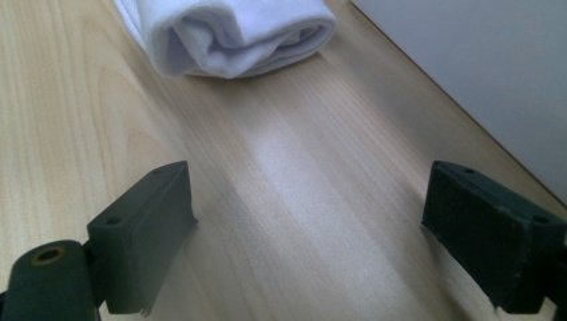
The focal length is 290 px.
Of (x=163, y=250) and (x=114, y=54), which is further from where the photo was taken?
(x=114, y=54)

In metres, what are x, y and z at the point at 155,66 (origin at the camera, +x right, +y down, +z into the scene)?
(-0.039, -0.029, 0.089)

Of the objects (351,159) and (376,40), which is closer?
(351,159)

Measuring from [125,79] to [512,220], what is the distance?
0.150 metres

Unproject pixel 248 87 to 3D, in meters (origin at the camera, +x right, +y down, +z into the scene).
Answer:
(-0.016, -0.033, 0.131)

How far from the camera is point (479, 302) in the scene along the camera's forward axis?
0.292 feet

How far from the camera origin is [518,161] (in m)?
0.109

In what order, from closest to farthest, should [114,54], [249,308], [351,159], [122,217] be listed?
[122,217], [249,308], [351,159], [114,54]

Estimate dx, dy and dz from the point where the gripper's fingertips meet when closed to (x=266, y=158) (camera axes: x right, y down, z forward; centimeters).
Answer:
(-1.5, -0.7, 0.1)

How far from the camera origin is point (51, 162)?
11.2cm

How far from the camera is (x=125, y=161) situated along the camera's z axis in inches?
4.44

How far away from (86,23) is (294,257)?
0.528 feet

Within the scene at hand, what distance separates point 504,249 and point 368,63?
0.327ft

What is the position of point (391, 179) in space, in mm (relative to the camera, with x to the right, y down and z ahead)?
(40, 7, 109)

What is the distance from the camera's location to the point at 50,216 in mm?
102

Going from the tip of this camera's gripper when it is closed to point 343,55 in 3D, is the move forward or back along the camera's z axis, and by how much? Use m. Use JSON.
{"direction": "forward", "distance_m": 0.028}

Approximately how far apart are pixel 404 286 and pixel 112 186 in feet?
0.351

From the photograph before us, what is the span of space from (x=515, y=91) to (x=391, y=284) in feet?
0.253

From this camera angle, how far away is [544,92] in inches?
3.54

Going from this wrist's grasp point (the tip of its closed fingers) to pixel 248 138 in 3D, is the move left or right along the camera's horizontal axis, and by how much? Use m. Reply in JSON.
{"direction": "left", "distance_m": 0.023}

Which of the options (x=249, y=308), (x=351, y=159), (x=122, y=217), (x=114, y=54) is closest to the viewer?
(x=122, y=217)

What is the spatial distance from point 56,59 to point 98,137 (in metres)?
0.056

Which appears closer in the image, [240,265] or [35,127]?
[240,265]

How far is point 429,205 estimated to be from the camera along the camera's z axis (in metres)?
0.090

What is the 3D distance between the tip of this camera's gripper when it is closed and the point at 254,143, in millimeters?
24

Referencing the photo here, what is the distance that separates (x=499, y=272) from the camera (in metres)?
0.065

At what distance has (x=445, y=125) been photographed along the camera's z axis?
0.395ft
